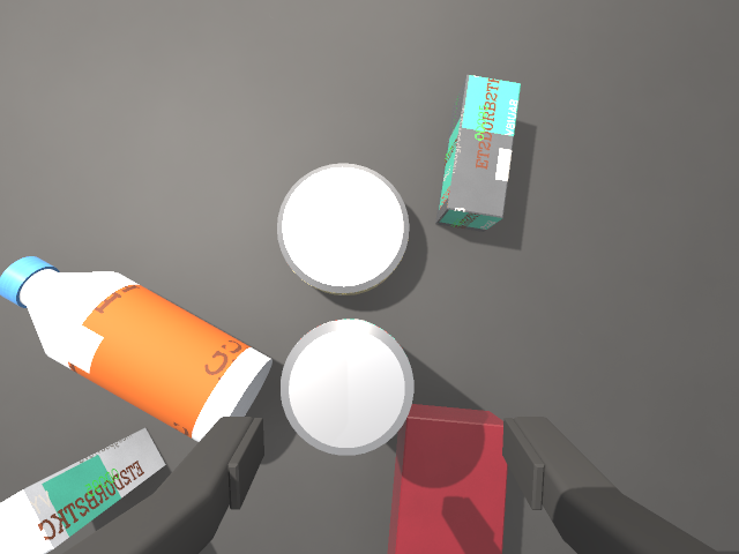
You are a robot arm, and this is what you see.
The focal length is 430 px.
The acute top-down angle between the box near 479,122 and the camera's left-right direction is 81°.
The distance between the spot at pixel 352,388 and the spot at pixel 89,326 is 0.165 m.
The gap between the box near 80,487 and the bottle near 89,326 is 0.024 m.
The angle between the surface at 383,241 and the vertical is 90°.
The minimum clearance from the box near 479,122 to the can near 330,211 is 0.023 m.
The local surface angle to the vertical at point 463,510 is 90°.
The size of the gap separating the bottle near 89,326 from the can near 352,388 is 0.024 m.
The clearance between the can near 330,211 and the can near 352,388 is 0.016 m.
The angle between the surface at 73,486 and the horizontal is 90°.
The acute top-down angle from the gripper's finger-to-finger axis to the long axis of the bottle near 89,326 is 29°.
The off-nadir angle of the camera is 6°.
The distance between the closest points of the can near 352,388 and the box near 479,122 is 0.084 m.
